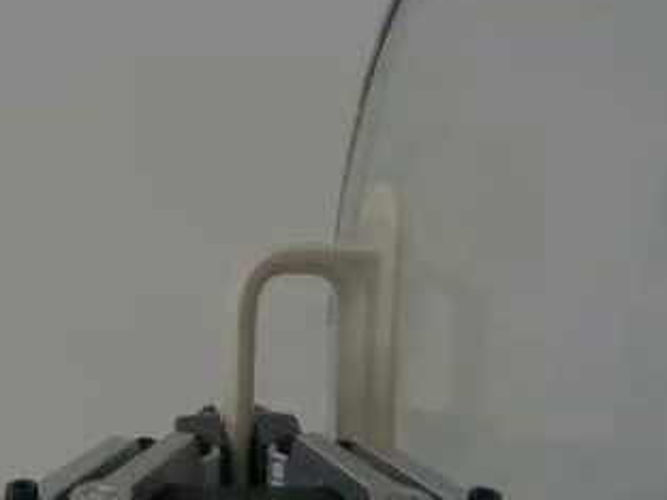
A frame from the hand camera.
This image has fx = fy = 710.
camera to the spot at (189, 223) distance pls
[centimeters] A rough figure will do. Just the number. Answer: 56
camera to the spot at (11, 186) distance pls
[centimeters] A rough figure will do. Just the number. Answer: 55
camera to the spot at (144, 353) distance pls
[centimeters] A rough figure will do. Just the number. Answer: 57
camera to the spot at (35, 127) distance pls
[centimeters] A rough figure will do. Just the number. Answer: 55
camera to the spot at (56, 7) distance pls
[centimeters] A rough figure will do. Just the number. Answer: 55
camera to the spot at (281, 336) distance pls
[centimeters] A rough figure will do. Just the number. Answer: 57
